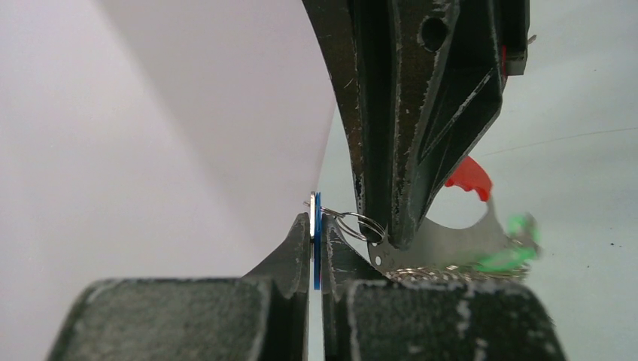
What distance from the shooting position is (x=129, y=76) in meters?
0.61

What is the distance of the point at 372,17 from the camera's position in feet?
0.38

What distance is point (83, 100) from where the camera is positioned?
0.56 m

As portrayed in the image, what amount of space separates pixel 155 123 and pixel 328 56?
0.60m

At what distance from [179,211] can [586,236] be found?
629 millimetres

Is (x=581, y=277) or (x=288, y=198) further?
(x=288, y=198)

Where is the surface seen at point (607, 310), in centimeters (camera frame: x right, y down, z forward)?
(27.0, 12.3, 30.3)

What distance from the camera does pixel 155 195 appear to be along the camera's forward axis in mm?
612

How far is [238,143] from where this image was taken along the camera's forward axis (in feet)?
2.33

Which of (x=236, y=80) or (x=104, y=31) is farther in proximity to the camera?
(x=236, y=80)

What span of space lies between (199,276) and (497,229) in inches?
21.12

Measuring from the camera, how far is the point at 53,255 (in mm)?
524

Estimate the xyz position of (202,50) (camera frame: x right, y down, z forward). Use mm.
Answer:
(-252, -277, 685)

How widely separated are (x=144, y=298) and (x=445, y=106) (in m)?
0.12

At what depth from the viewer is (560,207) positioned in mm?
361

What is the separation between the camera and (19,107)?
1.694 feet

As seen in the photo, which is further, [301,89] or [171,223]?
[301,89]
